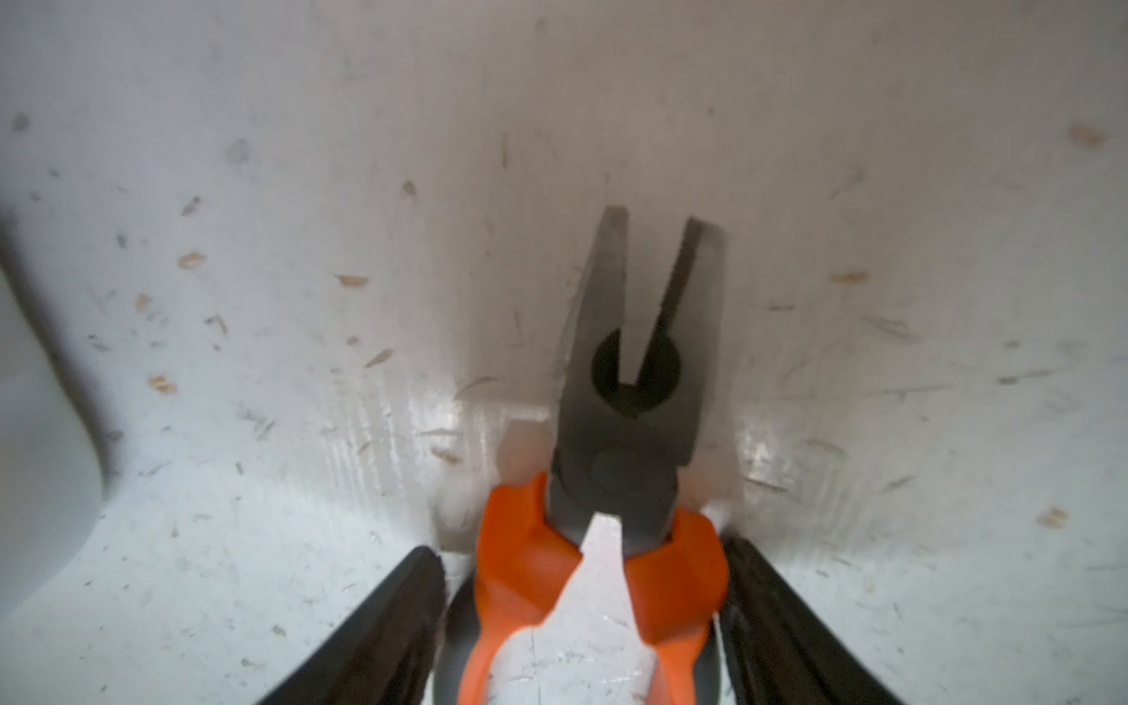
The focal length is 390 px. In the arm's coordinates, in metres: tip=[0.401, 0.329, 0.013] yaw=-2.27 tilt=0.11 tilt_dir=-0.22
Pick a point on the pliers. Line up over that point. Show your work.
Pliers: pixel (667, 534)
Going straight down, the gripper lands at: (575, 556)
Gap right in the image ≈ 0.018 m
Gap up in the image ≈ 0.022 m
Image right, in the arm's axes = (cos(yaw), sin(yaw)) = (cos(-2.27), sin(-2.27)) = (-0.644, -0.765)
Image up, in the arm's axes = (-sin(yaw), cos(yaw)) = (0.765, -0.644)
Move = gap right · image right + gap up · image up = 0.018 · (-0.644, -0.765) + 0.022 · (0.765, -0.644) = (0.005, -0.028) m
Target = tip + move = (0.401, 0.329) + (0.005, -0.028) = (0.406, 0.301) m
Length of the move = √(0.005² + (-0.028)²) = 0.028 m
Lined up before moving (within 0.02 m)? 0.028 ≥ 0.02, so no
